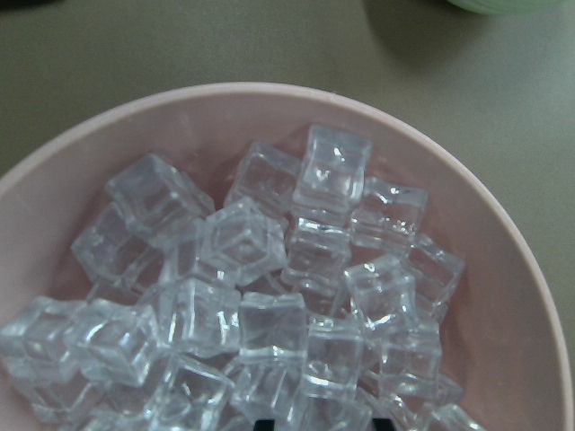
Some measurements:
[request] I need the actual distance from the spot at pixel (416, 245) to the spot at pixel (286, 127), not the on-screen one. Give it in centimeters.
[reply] Around 7.0 cm.
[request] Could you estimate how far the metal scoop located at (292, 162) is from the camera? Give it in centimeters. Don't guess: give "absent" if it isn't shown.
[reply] absent
